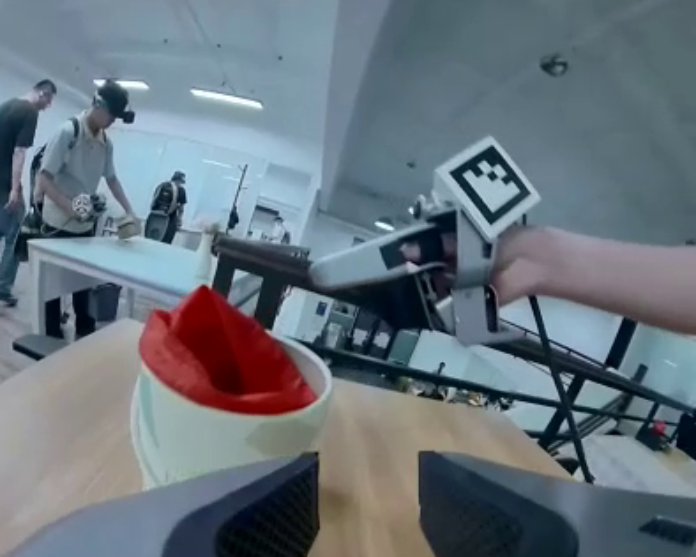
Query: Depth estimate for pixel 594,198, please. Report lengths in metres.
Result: Roughly 3.132 m from the viewpoint.
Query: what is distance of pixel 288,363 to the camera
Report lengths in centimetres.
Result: Estimated at 29.7 cm.
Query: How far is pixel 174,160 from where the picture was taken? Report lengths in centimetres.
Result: 428.1 cm or so.
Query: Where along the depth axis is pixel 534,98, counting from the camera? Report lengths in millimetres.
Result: I'd say 2312 mm.
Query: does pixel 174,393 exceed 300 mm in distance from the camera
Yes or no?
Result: No.
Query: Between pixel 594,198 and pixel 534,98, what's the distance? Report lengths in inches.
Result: roughly 80.3 in
